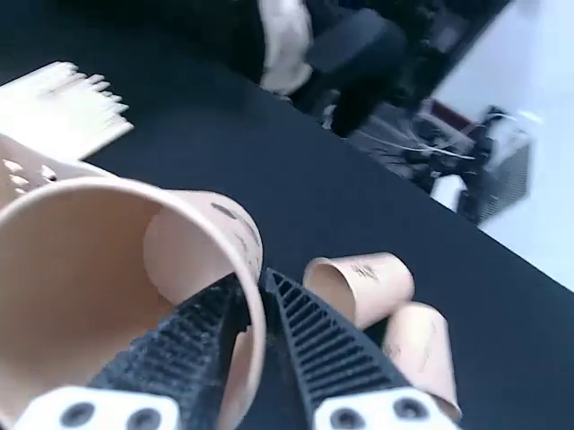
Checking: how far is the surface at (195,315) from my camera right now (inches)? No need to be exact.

4 inches

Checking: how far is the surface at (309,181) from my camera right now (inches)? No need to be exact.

19 inches

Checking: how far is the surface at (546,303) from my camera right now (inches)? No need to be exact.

20 inches

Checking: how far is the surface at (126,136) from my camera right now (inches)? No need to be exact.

17 inches

